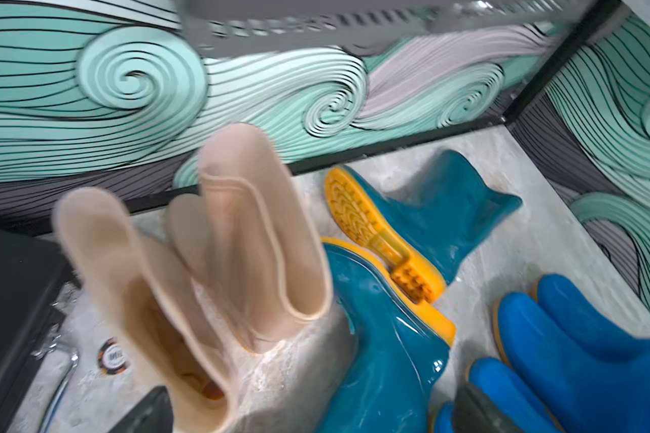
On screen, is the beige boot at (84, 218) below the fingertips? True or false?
False
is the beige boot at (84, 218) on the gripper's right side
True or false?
False
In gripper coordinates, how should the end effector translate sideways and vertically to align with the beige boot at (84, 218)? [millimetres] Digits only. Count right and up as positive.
[-151, -23]
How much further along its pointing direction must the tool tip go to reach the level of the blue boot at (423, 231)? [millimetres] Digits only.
372
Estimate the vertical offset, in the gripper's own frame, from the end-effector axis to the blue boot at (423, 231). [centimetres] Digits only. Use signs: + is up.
-17.9
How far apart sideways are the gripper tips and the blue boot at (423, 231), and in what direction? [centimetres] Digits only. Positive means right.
16.3
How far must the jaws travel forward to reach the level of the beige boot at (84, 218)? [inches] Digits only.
5.3
